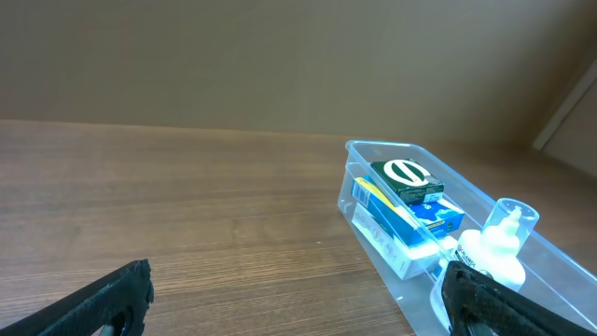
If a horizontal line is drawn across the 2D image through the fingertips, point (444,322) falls below it.
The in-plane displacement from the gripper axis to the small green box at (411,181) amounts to 5.1 inches right and 3.8 inches down.
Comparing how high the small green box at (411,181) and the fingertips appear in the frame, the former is higher.
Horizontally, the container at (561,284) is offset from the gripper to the right.
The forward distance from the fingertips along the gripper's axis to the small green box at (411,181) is 9.4 inches.
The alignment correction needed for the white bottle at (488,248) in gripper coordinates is 6.3 inches right and 4.0 inches down.
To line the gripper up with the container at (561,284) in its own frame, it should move 9.5 inches right and 5.7 inches down.
